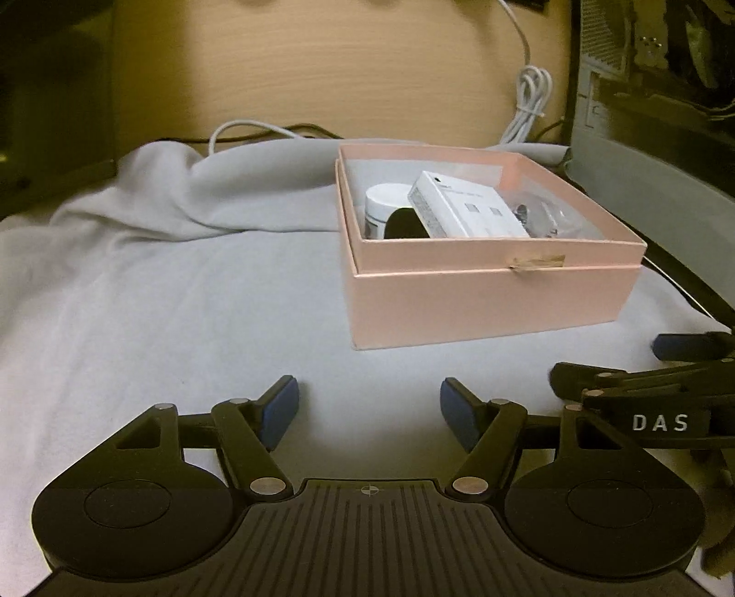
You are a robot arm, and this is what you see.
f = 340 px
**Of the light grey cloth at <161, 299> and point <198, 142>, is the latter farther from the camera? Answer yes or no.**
Yes

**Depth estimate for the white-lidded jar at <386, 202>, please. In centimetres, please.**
24.8 cm

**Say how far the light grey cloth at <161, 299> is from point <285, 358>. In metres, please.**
0.118 m

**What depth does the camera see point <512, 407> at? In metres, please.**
0.095 m

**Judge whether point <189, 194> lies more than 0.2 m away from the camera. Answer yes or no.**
Yes

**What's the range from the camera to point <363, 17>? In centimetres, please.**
31.3 cm

